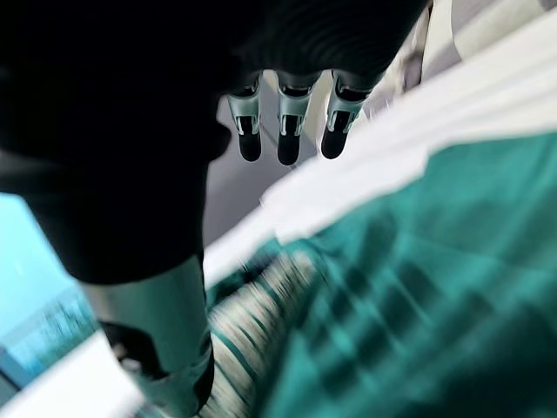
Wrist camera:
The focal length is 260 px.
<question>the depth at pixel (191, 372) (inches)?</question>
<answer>3.1 in</answer>
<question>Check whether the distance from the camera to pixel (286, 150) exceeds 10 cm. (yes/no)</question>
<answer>yes</answer>
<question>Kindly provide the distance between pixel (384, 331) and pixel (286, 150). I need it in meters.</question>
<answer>0.126 m</answer>
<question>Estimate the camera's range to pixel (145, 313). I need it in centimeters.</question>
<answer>6.5 cm</answer>
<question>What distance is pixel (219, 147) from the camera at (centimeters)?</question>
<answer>5.9 cm</answer>
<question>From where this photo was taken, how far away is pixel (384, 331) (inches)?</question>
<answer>6.1 in</answer>
